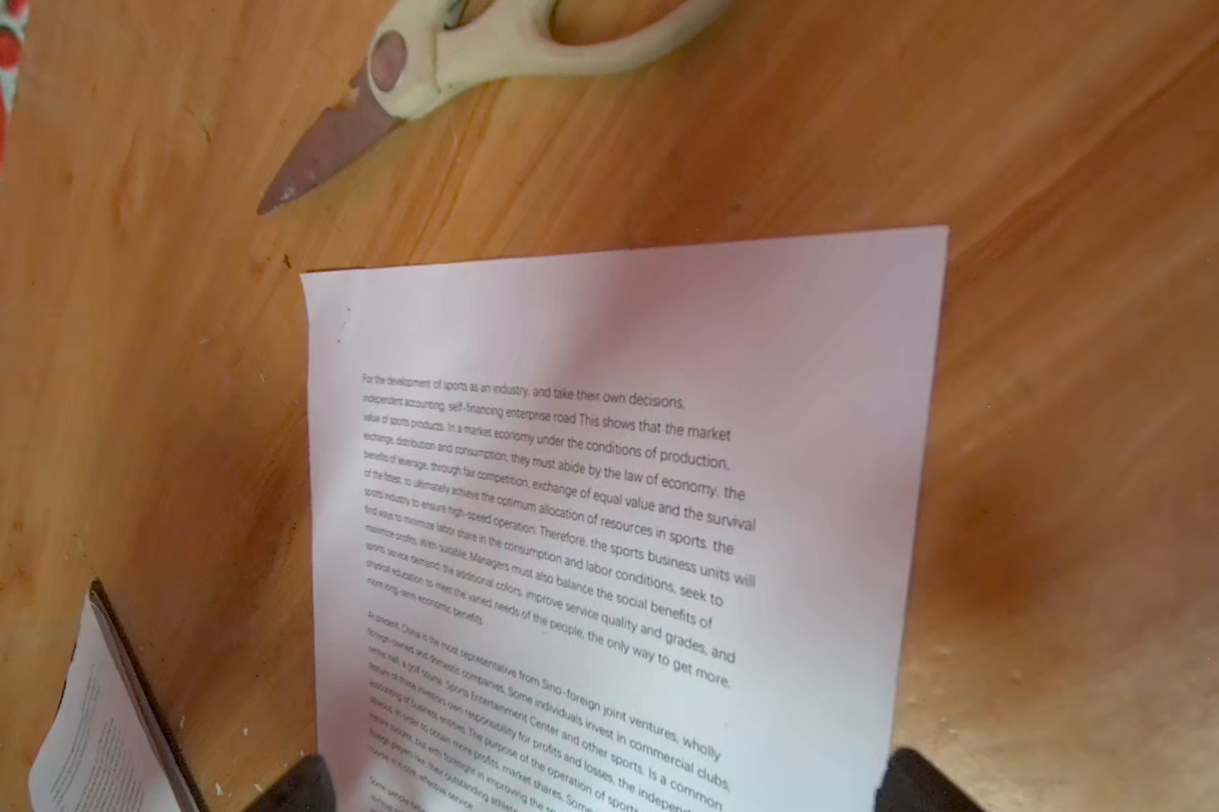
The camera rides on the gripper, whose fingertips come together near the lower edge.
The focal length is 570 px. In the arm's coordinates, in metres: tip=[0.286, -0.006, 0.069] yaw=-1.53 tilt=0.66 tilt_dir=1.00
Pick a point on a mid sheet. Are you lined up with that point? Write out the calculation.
Mid sheet: at (615, 443)
Where the gripper would land, going straight down: (727, 652)
Gap right in the image ~ -0.032 m
Gap up in the image ~ 0.048 m
Image right, in the arm's axes = (cos(yaw), sin(yaw)) = (cos(-1.53), sin(-1.53)) = (0.041, -0.999)
Image up, in the arm's axes = (-sin(yaw), cos(yaw)) = (0.999, 0.041)
Move = gap right * image right + gap up * image up = -0.032 * (0.041, -0.999) + 0.048 * (0.999, 0.041) = (0.047, 0.034) m
Goal = tip + move = (0.286, -0.006) + (0.047, 0.034) = (0.333, 0.028) m
Length of the move = sqrt(0.047**2 + 0.034**2) = 0.058 m
Lined up (within 0.02 m)? 0.058 >= 0.02, so no
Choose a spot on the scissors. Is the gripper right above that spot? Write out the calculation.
Scissors: at (430, 57)
Where the gripper would land, going straight down: (727, 652)
Gap right in the image ~ -0.086 m
Gap up in the image ~ 0.151 m
Image right, in the arm's axes = (cos(yaw), sin(yaw)) = (cos(-1.53), sin(-1.53)) = (0.041, -0.999)
Image up, in the arm's axes = (-sin(yaw), cos(yaw)) = (0.999, 0.041)
Move = gap right * image right + gap up * image up = -0.086 * (0.041, -0.999) + 0.151 * (0.999, 0.041) = (0.147, 0.092) m
Goal = tip + move = (0.286, -0.006) + (0.147, 0.092) = (0.433, 0.086) m
Length of the move = sqrt(0.147**2 + 0.092**2) = 0.173 m
Lined up (within 0.02 m)? 0.173 >= 0.02, so no
